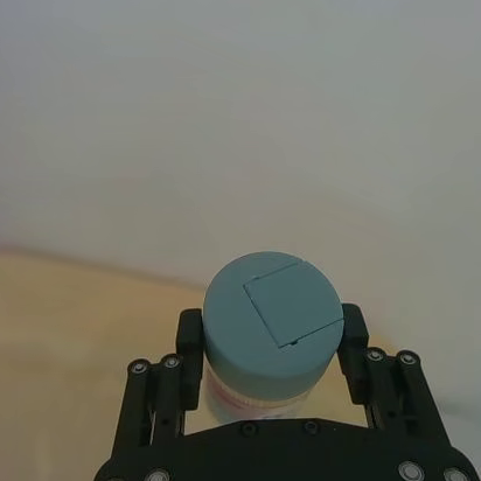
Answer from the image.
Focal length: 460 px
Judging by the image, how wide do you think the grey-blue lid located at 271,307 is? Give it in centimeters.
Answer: around 4.6 centimeters
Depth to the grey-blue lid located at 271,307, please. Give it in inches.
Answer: around 6.1 inches
